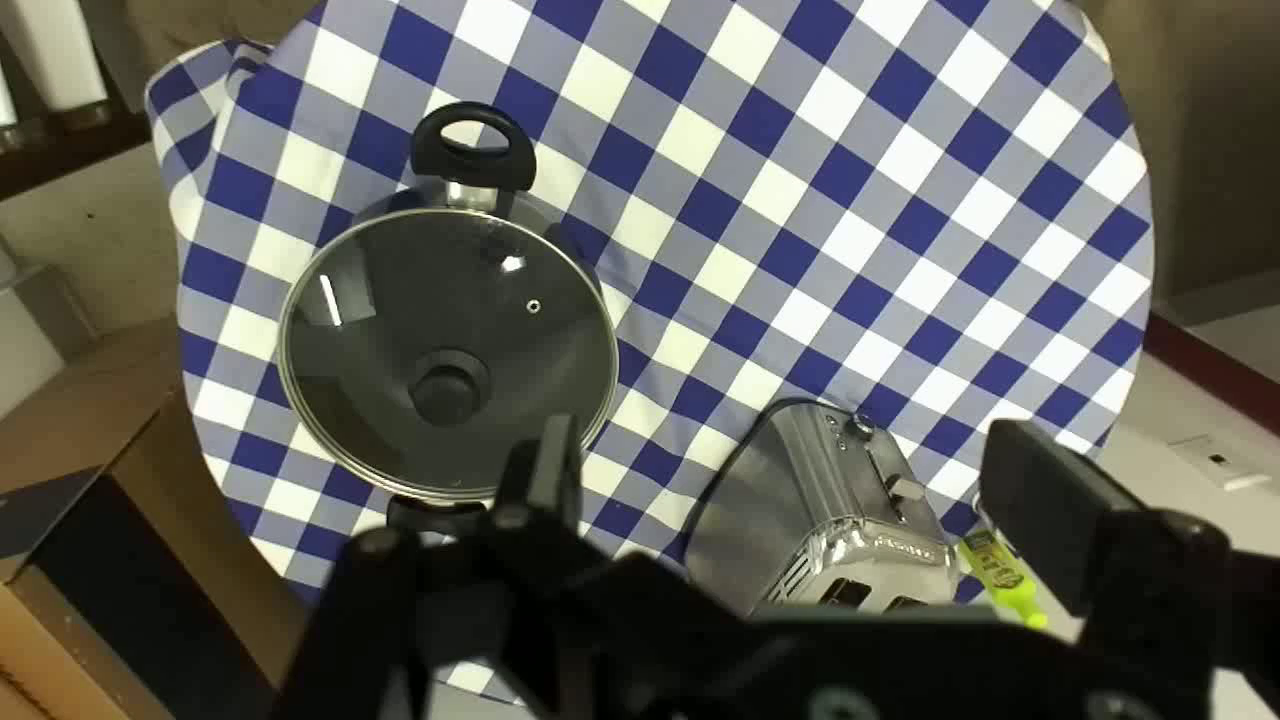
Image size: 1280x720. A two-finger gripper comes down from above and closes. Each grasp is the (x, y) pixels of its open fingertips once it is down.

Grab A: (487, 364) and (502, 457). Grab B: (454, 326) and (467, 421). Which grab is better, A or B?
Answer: B

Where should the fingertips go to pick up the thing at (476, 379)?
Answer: [[399, 359], [505, 389]]

